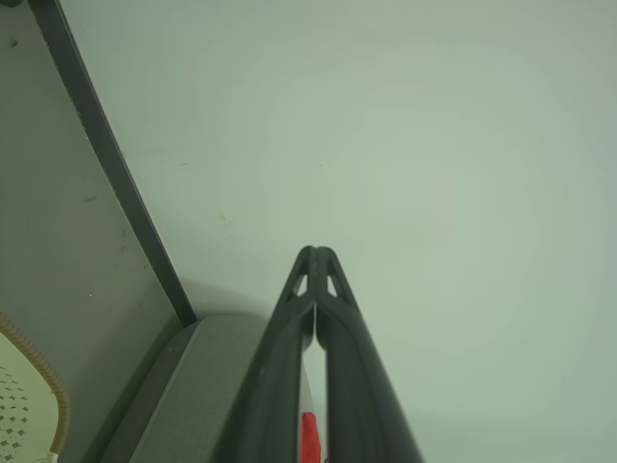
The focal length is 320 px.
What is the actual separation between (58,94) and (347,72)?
0.492 m

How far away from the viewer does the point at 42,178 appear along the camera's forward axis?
0.513 meters

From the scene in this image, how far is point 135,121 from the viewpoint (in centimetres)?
54.8

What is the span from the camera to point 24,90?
1.604 ft

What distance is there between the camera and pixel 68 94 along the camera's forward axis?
535mm

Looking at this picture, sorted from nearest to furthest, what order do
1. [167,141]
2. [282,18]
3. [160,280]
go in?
[282,18], [167,141], [160,280]

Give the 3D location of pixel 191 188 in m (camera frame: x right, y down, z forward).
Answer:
(-0.220, -0.081, 0.598)

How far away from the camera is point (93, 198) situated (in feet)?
1.973

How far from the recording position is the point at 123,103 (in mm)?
534

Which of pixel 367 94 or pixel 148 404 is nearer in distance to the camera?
pixel 367 94

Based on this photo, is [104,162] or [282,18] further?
[104,162]

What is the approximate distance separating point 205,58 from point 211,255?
369 millimetres

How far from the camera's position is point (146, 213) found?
638 mm

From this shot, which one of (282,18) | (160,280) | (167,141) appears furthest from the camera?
(160,280)

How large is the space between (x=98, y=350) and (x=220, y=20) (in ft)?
2.033

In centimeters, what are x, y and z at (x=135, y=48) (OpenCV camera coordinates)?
(-26.9, -28.4, 48.9)

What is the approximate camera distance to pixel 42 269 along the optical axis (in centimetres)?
50.1

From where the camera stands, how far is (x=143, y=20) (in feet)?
1.541

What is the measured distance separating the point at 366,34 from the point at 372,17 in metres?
0.019

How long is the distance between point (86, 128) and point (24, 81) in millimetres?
105

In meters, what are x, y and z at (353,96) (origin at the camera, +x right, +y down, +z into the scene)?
(0.062, -0.187, 0.439)

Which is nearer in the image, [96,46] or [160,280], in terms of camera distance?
[96,46]

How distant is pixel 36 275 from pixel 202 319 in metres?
0.352
